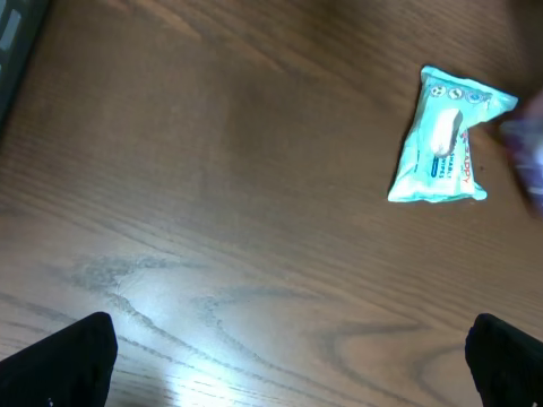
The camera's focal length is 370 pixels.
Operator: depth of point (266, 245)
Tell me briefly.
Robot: The depth is 32.6 cm.
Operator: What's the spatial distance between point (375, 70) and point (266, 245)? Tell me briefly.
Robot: Around 19.0 cm, point to point.
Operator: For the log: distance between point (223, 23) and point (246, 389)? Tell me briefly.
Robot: Approximately 32.1 cm.
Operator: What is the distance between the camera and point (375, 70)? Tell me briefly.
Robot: Close to 33.6 cm.
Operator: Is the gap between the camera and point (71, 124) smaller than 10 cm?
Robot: nope
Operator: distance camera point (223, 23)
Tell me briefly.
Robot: Roughly 31.7 cm.
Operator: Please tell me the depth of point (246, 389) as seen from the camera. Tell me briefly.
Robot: Its depth is about 32.7 cm.
